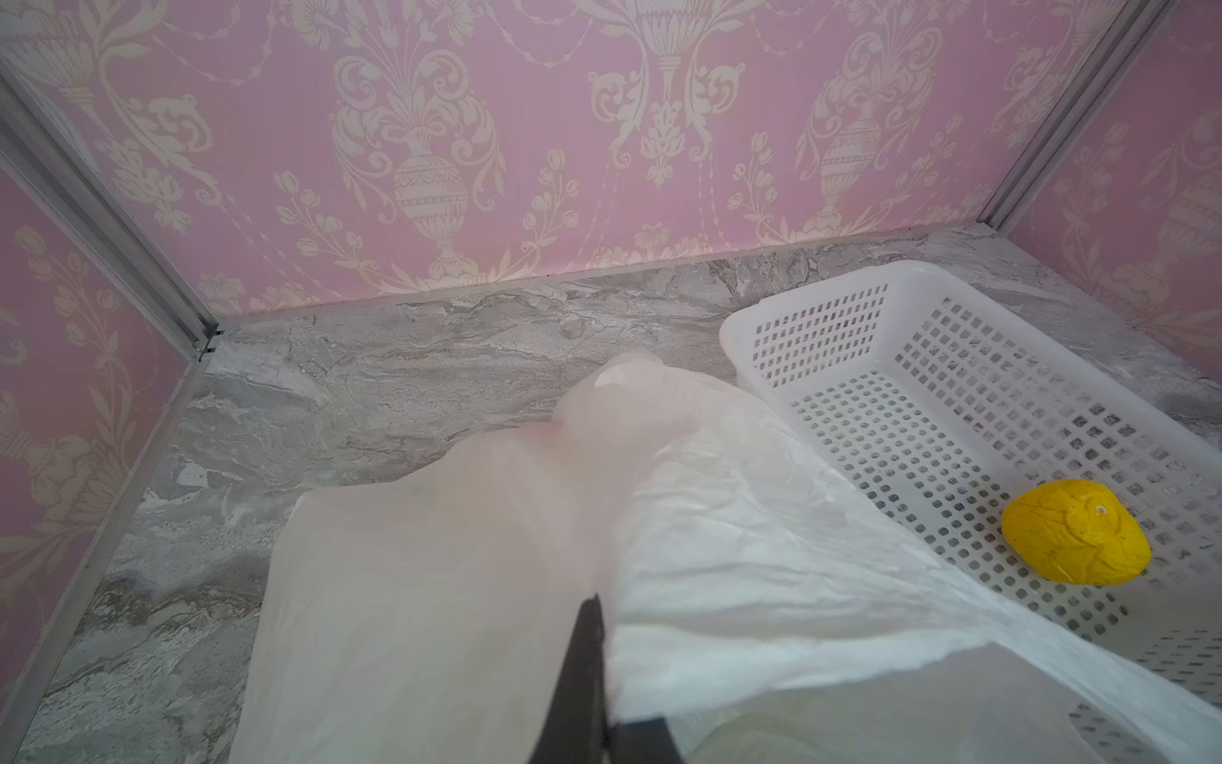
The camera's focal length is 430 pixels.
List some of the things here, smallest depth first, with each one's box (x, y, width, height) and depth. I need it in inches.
- yellow object: [1002, 480, 150, 106]; 12.0 in
- white plastic basket: [720, 262, 502, 445]; 17.1 in

